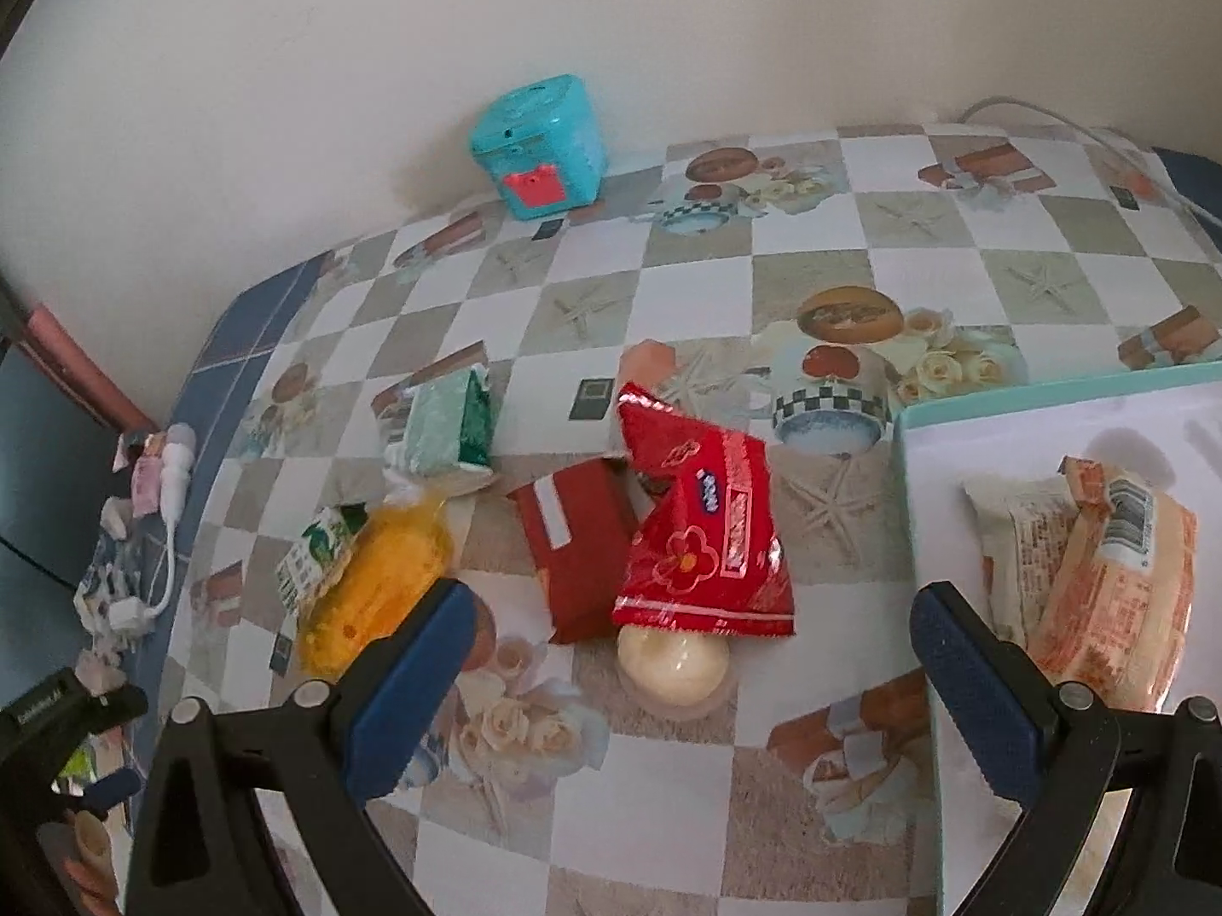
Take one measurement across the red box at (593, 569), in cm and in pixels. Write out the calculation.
Actual span ≈ 6.9 cm
Endpoints: (563, 467), (613, 634)
Span in the image = √((613 - 563)² + (634 - 467)²) = 174 px
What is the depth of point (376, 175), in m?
0.406
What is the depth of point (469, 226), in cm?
39.6
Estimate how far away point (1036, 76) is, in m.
0.280
